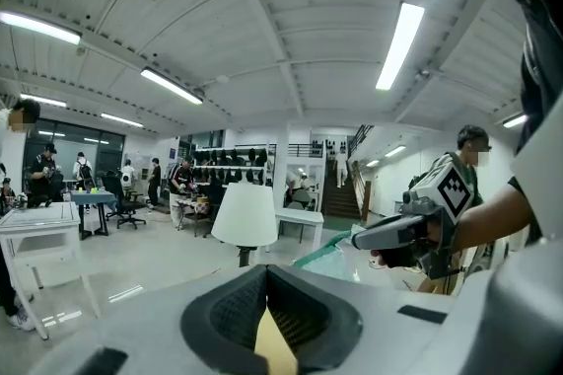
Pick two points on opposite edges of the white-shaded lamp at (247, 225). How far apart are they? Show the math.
Physical span ≈ 18.8 cm
Opposite edges: (213, 225), (275, 225)
Span in pixels = 275 - 213 = 62 px
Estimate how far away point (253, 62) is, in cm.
185.3
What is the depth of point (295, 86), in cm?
219.9
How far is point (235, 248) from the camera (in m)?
2.42
